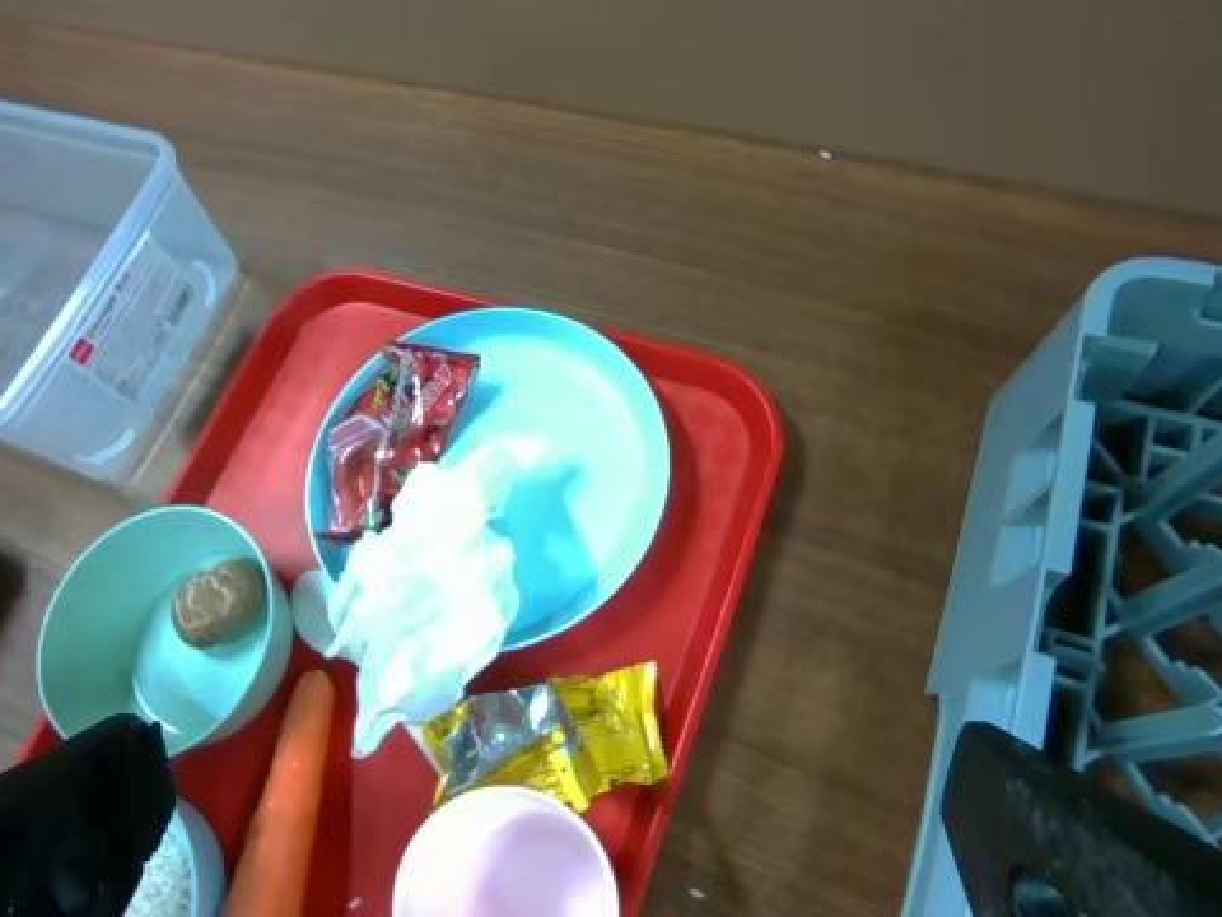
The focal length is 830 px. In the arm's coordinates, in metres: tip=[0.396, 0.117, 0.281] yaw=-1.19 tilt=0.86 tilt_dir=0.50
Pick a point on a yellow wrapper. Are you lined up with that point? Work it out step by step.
Yellow wrapper: pixel (604, 701)
Spot straight below the gripper: (640, 813)
Gap right in the image ≈ -0.011 m
Gap up in the image ≈ 0.040 m
Image right, in the arm's axes = (cos(yaw), sin(yaw)) = (cos(-1.19), sin(-1.19)) = (0.372, -0.928)
Image up, in the arm's axes = (-sin(yaw), cos(yaw)) = (0.928, 0.372)
Move = gap right × image right + gap up × image up = -0.011 × (0.372, -0.928) + 0.040 × (0.928, 0.372) = (0.033, 0.025) m
New position = tip + move = (0.396, 0.117) + (0.033, 0.025) = (0.429, 0.142) m
Distance to move = √(0.033² + 0.025²) = 0.041 m
Lined up (within 0.02 m)? 0.041 ≥ 0.02, so no
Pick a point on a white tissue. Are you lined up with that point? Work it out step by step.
White tissue: pixel (423, 594)
Spot straight below the gripper: (640, 813)
Gap right in the image ≈ -0.090 m
Gap up in the image ≈ 0.087 m
Image right, in the arm's axes = (cos(yaw), sin(yaw)) = (cos(-1.19), sin(-1.19)) = (0.372, -0.928)
Image up, in the arm's axes = (-sin(yaw), cos(yaw)) = (0.928, 0.372)
Move = gap right × image right + gap up × image up = -0.090 × (0.372, -0.928) + 0.087 × (0.928, 0.372) = (0.047, 0.116) m
New position = tip + move = (0.396, 0.117) + (0.047, 0.116) = (0.443, 0.233) m
Distance to move = √(0.047² + 0.116²) = 0.125 m
Lined up (within 0.02 m)? 0.125 ≥ 0.02, so no
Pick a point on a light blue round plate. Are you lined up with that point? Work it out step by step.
Light blue round plate: pixel (561, 390)
Spot straight below the gripper: (640, 813)
Gap right in the image ≈ -0.035 m
Gap up in the image ≈ 0.205 m
Image right, in the arm's axes = (cos(yaw), sin(yaw)) = (cos(-1.19), sin(-1.19)) = (0.372, -0.928)
Image up, in the arm's axes = (-sin(yaw), cos(yaw)) = (0.928, 0.372)
Move = gap right × image right + gap up × image up = -0.035 × (0.372, -0.928) + 0.205 × (0.928, 0.372) = (0.177, 0.109) m
New position = tip + move = (0.396, 0.117) + (0.177, 0.109) = (0.573, 0.226) m
Distance to move = √(0.177² + 0.109²) = 0.208 m
Lined up (within 0.02 m)? 0.208 ≥ 0.02, so no
